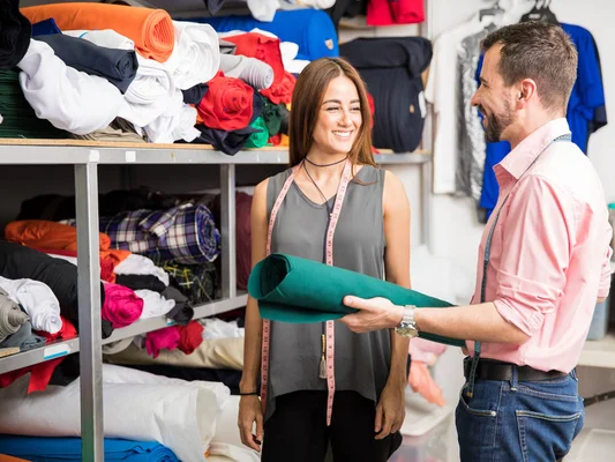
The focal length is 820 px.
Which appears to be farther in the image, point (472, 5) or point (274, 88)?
point (472, 5)

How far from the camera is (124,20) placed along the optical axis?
8.64 feet

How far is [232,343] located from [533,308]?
6.63 ft

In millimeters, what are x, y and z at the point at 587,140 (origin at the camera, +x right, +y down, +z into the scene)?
(1506, -486, 4408)

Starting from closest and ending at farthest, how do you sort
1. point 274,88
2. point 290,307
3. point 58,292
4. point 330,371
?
1. point 290,307
2. point 330,371
3. point 58,292
4. point 274,88

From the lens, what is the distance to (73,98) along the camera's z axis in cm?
220

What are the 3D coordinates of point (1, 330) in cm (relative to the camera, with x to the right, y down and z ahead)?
(-82, 27, 221)

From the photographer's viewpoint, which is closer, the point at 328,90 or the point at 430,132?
the point at 328,90

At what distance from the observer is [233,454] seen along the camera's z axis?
2.89 m

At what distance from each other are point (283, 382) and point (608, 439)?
2.89 m

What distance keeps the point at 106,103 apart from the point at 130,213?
40.0 inches

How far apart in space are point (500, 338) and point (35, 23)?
185 cm

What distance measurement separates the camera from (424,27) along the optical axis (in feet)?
15.7

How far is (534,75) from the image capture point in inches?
62.9

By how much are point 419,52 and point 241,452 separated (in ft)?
8.07

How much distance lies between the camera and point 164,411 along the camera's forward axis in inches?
106

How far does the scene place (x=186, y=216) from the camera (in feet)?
10.5

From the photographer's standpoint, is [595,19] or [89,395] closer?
[89,395]

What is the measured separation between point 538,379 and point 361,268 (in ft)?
1.92

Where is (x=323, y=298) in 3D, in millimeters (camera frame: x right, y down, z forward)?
(31, 128, 1567)

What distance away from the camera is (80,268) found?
7.84 feet

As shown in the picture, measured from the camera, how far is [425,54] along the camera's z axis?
14.8 feet

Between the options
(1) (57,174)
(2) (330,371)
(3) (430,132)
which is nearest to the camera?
(2) (330,371)
